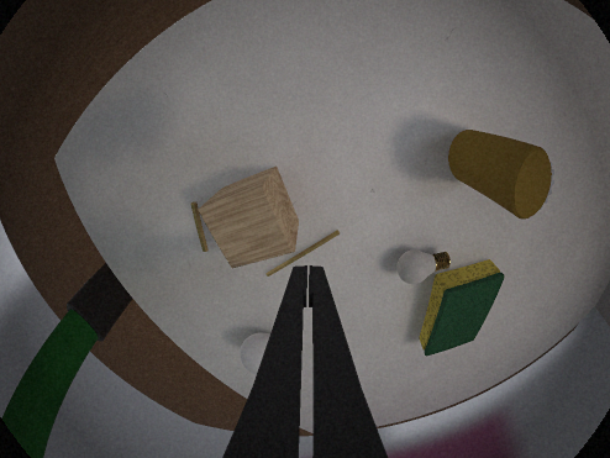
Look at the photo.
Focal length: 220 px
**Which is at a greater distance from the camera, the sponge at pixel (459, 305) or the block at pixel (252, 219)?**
the sponge

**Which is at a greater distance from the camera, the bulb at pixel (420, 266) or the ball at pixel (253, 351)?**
the ball

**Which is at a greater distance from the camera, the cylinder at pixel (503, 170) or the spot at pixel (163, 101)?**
the spot at pixel (163, 101)

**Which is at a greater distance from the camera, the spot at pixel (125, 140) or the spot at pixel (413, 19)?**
the spot at pixel (125, 140)

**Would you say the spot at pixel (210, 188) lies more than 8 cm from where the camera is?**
yes

